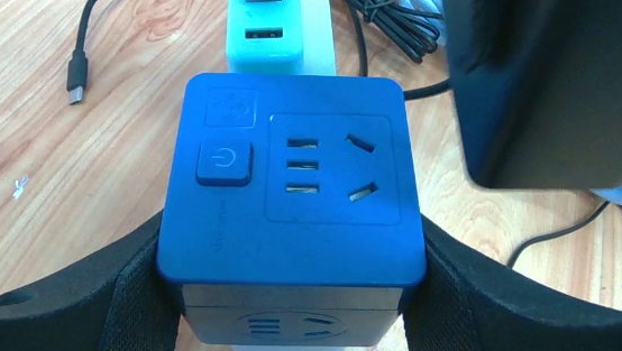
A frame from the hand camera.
> Tell me: the point at (541, 204) or the point at (177, 345), which is nearer the camera?
(a) the point at (177, 345)
(b) the point at (541, 204)
(a)
> Not the pixel distance, the real one: how far is the point at (177, 345) from the point at (66, 294)?
(a) 0.205 m
(b) 0.105 m
(b)
> Hey, which is nearer the camera, the point at (468, 248) or the point at (66, 294)?
(a) the point at (66, 294)
(b) the point at (468, 248)
(a)
> 0.22 m: is the point at (258, 259) farther than that from the camera?
(a) Yes
(b) No
(b)
> Tell me the distance between the point at (541, 204) and the point at (60, 305).
(a) 0.143 m
(b) 0.223 m
(c) 0.091 m
(d) 0.059 m
(b)
> What's the z-distance of the point at (60, 305) from the camera?
(a) 0.069 m
(b) 0.046 m
(a)
> From the point at (20, 258), how far is the point at (258, 259)?
(a) 0.450 m
(b) 0.235 m
(c) 0.064 m
(d) 0.123 m
(d)
